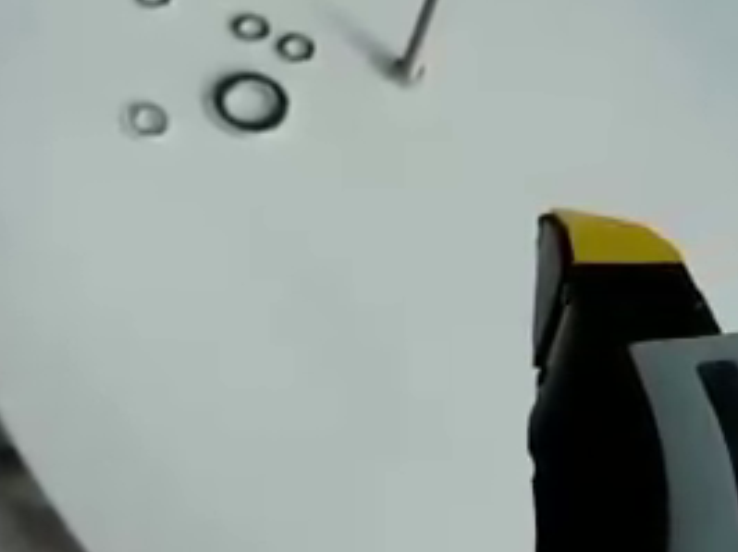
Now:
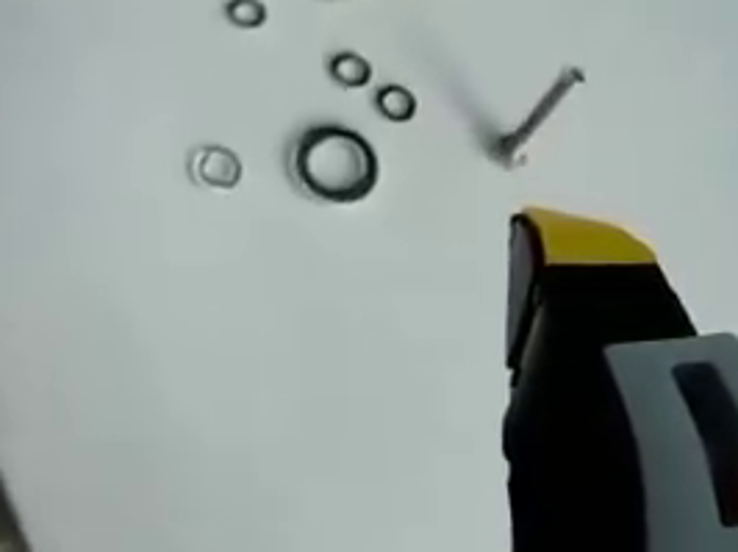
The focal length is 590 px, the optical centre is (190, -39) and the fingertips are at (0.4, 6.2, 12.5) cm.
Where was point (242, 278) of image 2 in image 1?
[182, 207]
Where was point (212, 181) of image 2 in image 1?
[143, 131]
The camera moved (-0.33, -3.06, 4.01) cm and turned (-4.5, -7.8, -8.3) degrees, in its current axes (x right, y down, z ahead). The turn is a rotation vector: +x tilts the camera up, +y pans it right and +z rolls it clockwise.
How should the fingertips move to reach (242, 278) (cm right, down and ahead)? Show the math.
Same point in image 1: (182, 207)
Lens distortion: too large to triangulate
Estimated depth ≈ 18.3 cm
Right of the camera ≈ 1.8 cm
Down from the camera ≈ 11.0 cm
From the fingertips = (right, down, depth) - fingertips = (1.8, 11.0, 18.3) - (0.4, 6.2, 12.5) = (1.4, 4.8, 5.8) cm
Would the fingertips close on that exact spot? no
